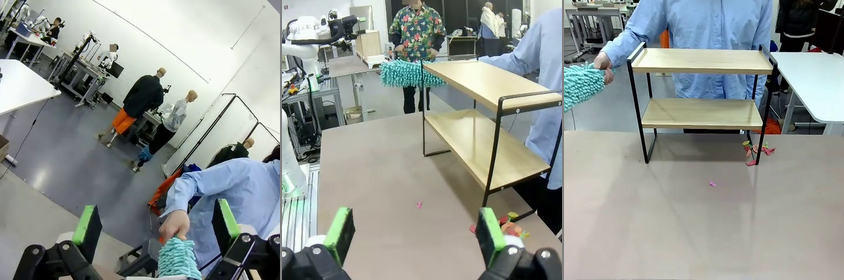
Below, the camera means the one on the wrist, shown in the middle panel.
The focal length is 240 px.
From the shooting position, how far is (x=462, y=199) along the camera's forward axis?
673mm

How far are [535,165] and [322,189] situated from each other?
64.2 centimetres

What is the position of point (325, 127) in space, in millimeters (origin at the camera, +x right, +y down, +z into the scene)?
(-1063, -146, 2452)

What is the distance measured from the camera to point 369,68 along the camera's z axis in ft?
7.527

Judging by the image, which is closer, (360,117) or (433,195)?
(433,195)

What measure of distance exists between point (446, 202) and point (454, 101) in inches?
114.89

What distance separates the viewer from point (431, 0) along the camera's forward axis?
5.979m

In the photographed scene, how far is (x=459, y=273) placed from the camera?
0.468 meters

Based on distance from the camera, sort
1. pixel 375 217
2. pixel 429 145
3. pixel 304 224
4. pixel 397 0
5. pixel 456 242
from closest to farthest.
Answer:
pixel 456 242 < pixel 375 217 < pixel 304 224 < pixel 429 145 < pixel 397 0

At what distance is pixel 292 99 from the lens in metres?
1.996

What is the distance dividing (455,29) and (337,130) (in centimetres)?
656.3

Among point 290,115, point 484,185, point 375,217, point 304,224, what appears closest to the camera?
point 484,185

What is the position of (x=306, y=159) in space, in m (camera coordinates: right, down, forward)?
(-1.288, 0.212, 2.399)

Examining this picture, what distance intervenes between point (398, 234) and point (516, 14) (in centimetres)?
594.0

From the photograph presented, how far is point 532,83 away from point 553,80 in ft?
0.486

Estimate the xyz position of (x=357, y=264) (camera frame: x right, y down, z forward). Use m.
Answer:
(-0.146, 0.295, 0.491)

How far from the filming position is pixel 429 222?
1.989ft

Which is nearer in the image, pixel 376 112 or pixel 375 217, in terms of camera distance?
pixel 375 217

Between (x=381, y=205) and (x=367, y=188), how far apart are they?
94 mm

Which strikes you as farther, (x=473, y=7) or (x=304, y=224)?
(x=473, y=7)

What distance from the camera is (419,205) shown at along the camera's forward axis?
2.172 feet

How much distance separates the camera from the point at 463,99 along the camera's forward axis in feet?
10.963

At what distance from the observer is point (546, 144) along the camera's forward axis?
0.694m
